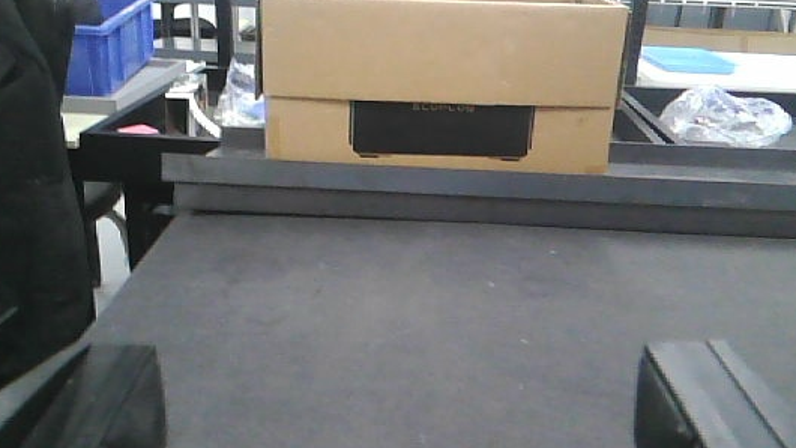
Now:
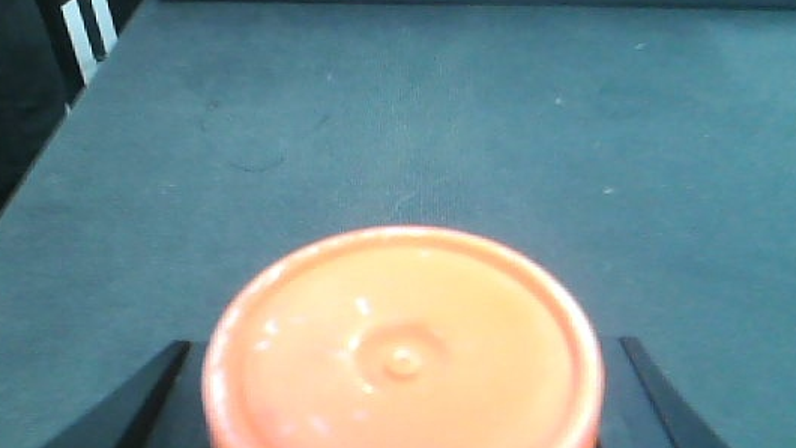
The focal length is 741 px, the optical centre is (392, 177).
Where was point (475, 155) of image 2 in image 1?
[428, 317]
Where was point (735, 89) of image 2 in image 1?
[620, 281]
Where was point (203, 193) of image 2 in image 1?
[227, 337]
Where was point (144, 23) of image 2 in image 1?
[181, 228]
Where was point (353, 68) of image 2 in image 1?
[339, 260]
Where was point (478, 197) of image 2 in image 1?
[429, 343]
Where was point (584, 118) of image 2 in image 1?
[510, 296]
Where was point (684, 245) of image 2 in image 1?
[576, 376]
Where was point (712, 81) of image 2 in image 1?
[604, 276]
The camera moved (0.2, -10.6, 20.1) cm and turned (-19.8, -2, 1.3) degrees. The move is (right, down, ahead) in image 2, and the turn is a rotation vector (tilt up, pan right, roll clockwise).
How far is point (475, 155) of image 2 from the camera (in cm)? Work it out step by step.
In image 1: (428, 317)
Lens distortion: small
With the camera's turn undone = (428, 317) rotated by (19.8, 2, -1.3) degrees = (454, 57)
Disparity in y = 57 - 155 = -98 px
Pixels from centre = 57 - 177 = -120 px
Depth = (focal length · move down - pixels from centre · move ahead) / disparity = (741 · (-10.6) - (-120) · 20.1) / (-98) = (-7854.6 - (-2412)) / (-98) = -5442.6 / (-98) = 55.5 cm
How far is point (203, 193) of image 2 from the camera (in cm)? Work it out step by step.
In image 1: (227, 337)
Lens distortion: small
With the camera's turn undone = (227, 337) rotated by (19.8, 2, -1.3) degrees = (257, 81)
Disparity in y = 81 - 193 = -112 px
Pixels from centre = 81 - 177 = -96 px
Depth = (focal length · move down - pixels from centre · move ahead) / disparity = (741 · (-10.6) - (-96) · 20.1) / (-112) = (-7854.6 - (-1929.6)) / (-112) = -5925 / (-112) = 52.9 cm
